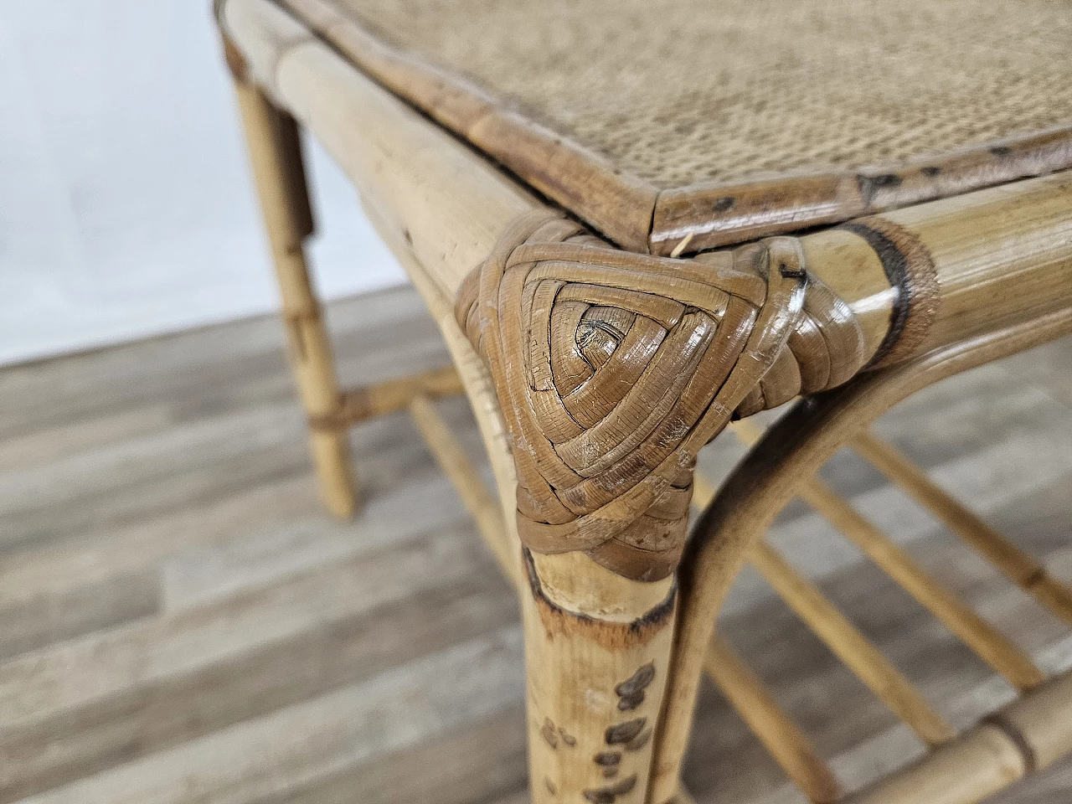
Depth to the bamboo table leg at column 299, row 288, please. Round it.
I'd say 80 cm.

